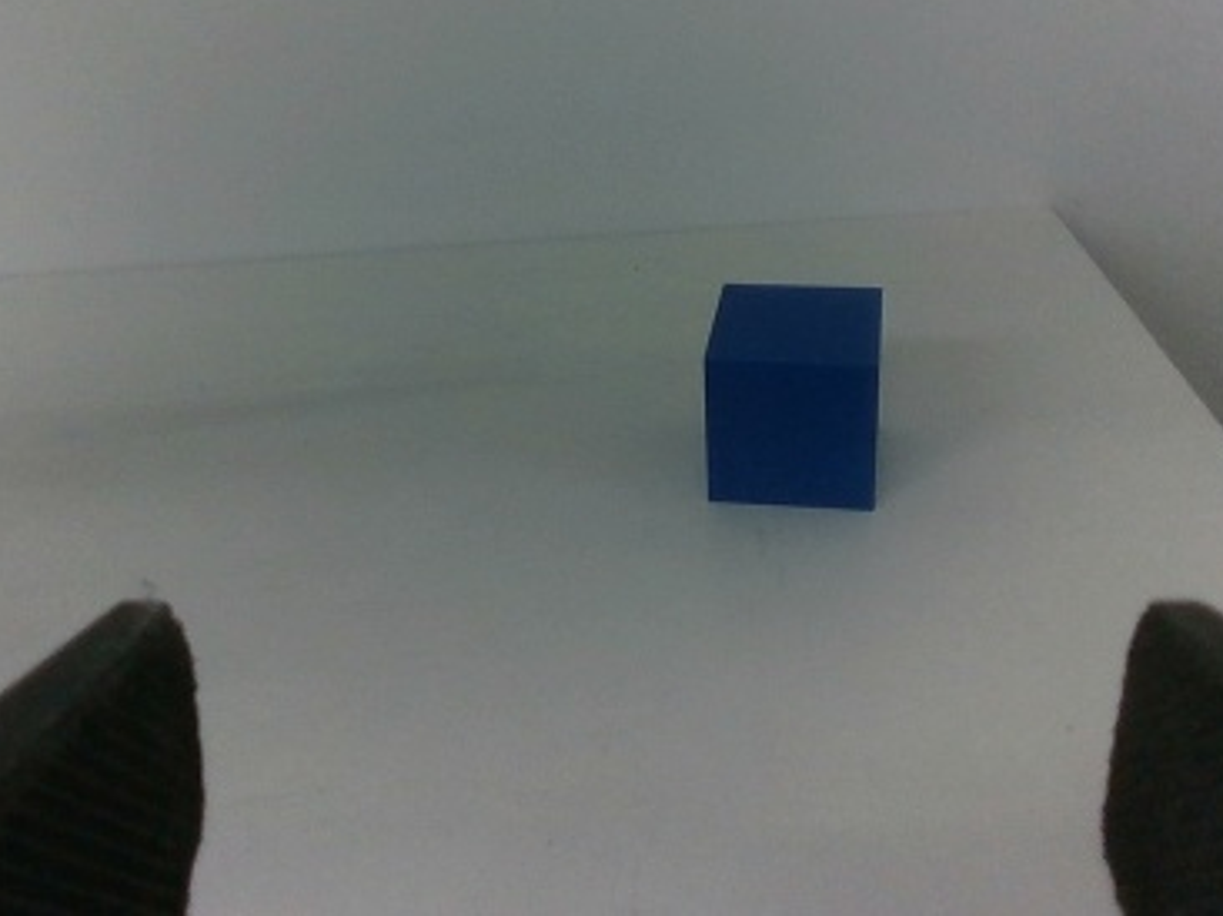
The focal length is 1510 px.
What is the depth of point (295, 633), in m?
0.421
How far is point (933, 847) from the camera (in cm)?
33.6
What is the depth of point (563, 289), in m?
0.617
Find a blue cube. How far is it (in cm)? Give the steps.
Position in the image: (793, 335)
Edges: (787, 503), (796, 286)
Size in the image = √((796 - 787)² + (503 - 286)²) = 217 px
True size ≈ 6.8 cm
Distance from the camera = focal length · true size / size in the image = 1510 · 6.8 / 217 = 47.3 cm
